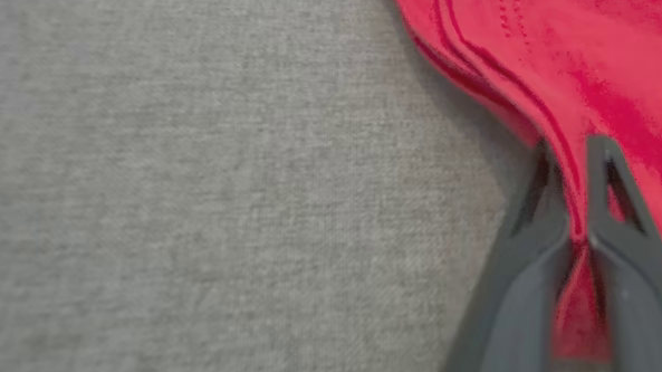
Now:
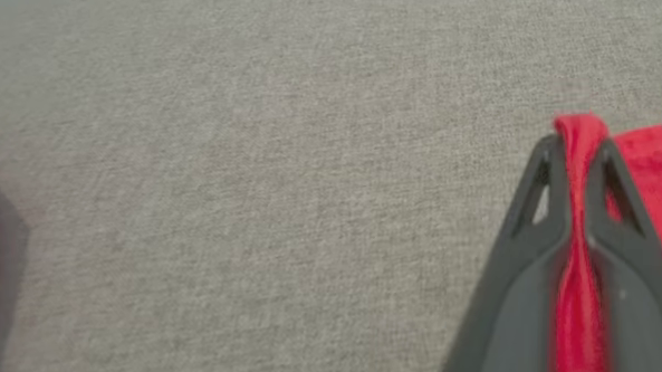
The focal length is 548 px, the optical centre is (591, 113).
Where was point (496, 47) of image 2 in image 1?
out of view
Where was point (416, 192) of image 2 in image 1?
out of view
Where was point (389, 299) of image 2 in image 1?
out of view
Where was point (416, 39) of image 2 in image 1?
out of view
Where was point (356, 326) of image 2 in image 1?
out of view
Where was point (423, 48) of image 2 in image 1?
out of view
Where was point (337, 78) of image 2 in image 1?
out of view
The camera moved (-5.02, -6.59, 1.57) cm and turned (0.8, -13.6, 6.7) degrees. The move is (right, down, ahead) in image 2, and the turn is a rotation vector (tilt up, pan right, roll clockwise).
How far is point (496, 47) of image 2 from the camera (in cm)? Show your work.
Match in image 1: out of view, so can't triangulate
Estimated depth ≈ 21.2 cm
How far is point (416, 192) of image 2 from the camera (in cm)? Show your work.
Match in image 1: out of view, so can't triangulate
Estimated depth ≈ 16.3 cm
